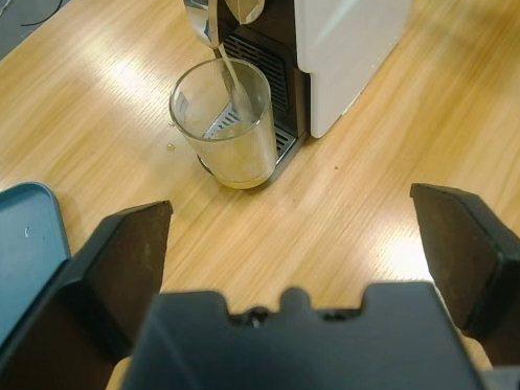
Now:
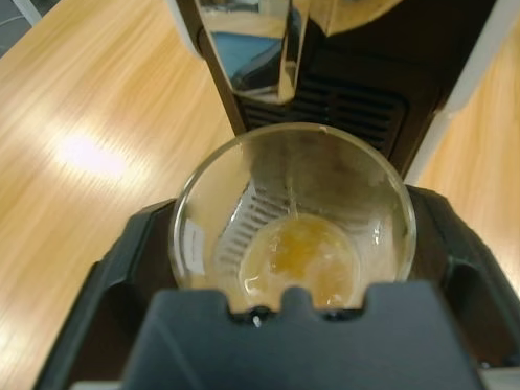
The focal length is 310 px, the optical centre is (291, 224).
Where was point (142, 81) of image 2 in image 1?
[178, 25]
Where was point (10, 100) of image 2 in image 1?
[88, 24]
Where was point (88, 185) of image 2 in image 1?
[131, 91]
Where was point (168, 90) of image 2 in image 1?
hidden
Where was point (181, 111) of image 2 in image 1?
[199, 52]
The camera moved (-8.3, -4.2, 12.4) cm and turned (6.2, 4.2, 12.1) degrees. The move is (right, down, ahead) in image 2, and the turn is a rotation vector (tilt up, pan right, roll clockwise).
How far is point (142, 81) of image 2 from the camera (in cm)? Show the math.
Same point in image 1: (178, 25)
Lens distortion: small
With the camera's turn undone = (178, 25) rotated by (-6.2, -4.2, -12.1) degrees = (124, 93)
Disparity in x = 124 - 142 = -18 px
Pixels from centre = 124 - 291 = -167 px
Depth = (focal length * move right - pixels from centre * move ahead) / disparity = (310 * (-8.3) - (-167) * 12.4) / (-18) = (-2573 - (-2070.8)) / (-18) = -502.2 / (-18) = 27.9 cm
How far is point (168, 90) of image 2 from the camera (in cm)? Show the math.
Same point in image 1: hidden, so can't triangulate
Depth by eye ≈ 27.0 cm
